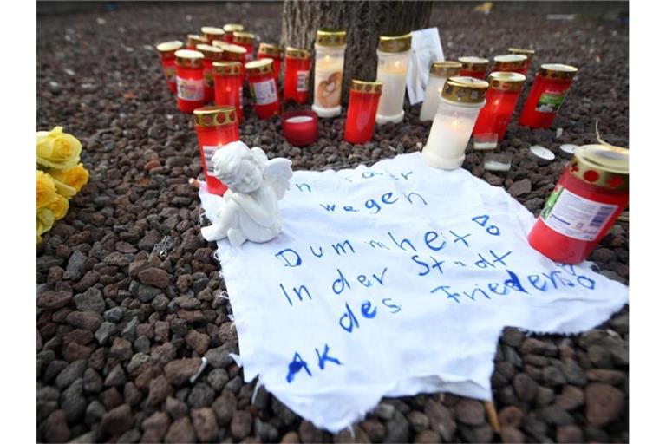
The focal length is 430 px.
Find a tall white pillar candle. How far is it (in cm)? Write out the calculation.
Pixel: (393, 76)
Edges: (388, 121), (395, 35)
Size in pixels = √((395 - 388)² + (121 - 35)²) = 86 px
Real size ≈ 15.4 cm
Depth = focal length × real size / size in pixels = 430 × 15.4 / 86 = 77.0 cm
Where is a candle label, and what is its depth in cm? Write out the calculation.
Pixel: (576, 214)
Edges: (545, 207), (607, 221)
Size in pixels = √((607 - 545)² + (221 - 207)²) = 64 px
Real size ≈ 6.8 cm
Depth = focal length × real size / size in pixels = 430 × 6.8 / 64 = 45.7 cm
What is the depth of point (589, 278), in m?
0.470
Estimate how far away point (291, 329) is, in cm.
43.8
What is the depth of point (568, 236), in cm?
47.1
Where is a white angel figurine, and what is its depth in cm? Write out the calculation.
Pixel: (248, 194)
Edges: (241, 244), (255, 146)
Size in pixels = √((255 - 241)² + (244 - 146)²) = 99 px
Real size ≈ 11.4 cm
Depth = focal length × real size / size in pixels = 430 × 11.4 / 99 = 49.5 cm
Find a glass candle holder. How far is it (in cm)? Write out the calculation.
Pixel: (583, 204)
Edges: (550, 257), (618, 147)
Size in pixels = √((618 - 550)² + (257 - 147)²) = 129 px
Real size ≈ 13.5 cm
Depth = focal length × real size / size in pixels = 430 × 13.5 / 129 = 45.0 cm
